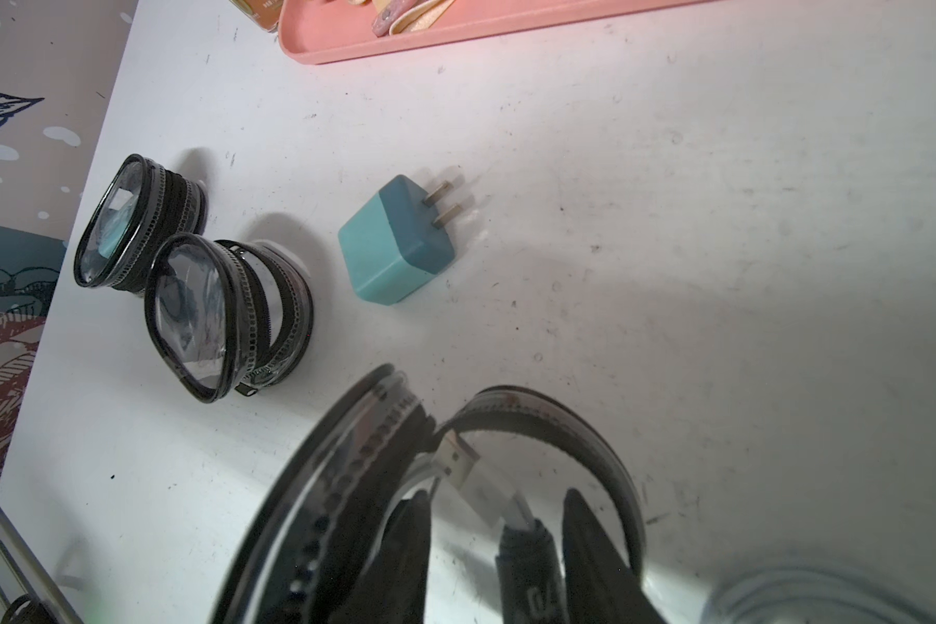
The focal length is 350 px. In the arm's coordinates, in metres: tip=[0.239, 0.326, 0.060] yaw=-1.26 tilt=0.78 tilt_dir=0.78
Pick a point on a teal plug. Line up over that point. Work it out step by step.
Teal plug: pixel (397, 248)
Spot straight below the gripper: (548, 470)
Error right in the image ≈ -0.058 m
Error up in the image ≈ 0.085 m
Image right, in the arm's axes = (cos(yaw), sin(yaw)) = (cos(-1.26), sin(-1.26)) = (0.306, -0.952)
Image up, in the arm's axes = (-sin(yaw), cos(yaw)) = (0.952, 0.306)
Move = error right × image right + error up × image up = -0.058 × (0.306, -0.952) + 0.085 × (0.952, 0.306) = (0.063, 0.081) m
New position = tip + move = (0.239, 0.326) + (0.063, 0.081) = (0.302, 0.407) m
Length of the move = √(0.063² + 0.081²) = 0.103 m
Already lined up (within 0.02 m)? 0.103 ≥ 0.02, so no
